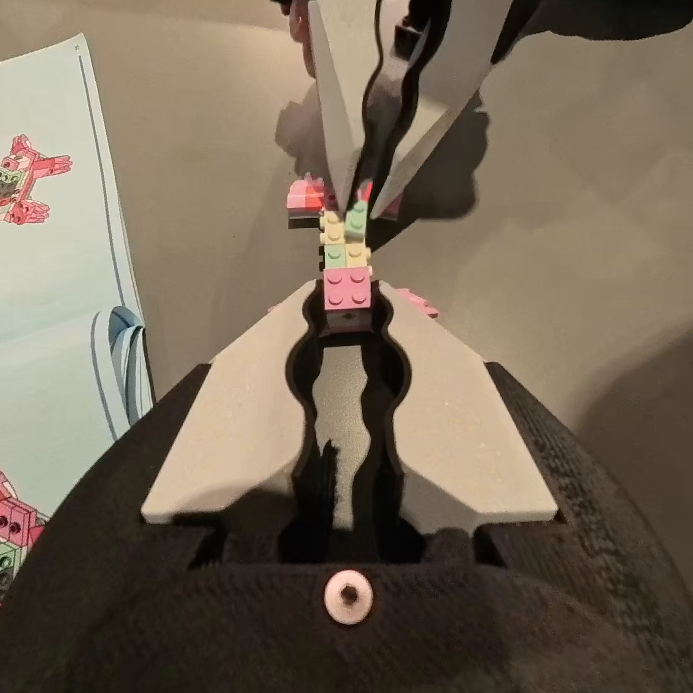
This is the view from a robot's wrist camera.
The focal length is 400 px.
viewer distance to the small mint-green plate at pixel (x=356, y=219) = 6.0 in.
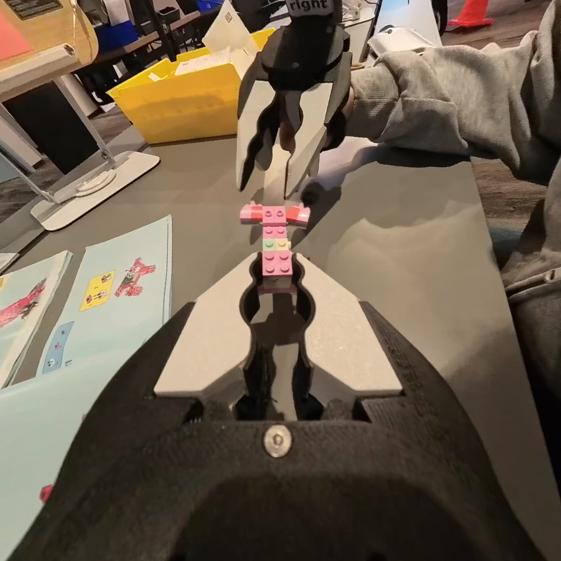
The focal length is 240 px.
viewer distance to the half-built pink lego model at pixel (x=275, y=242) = 5.7 in.
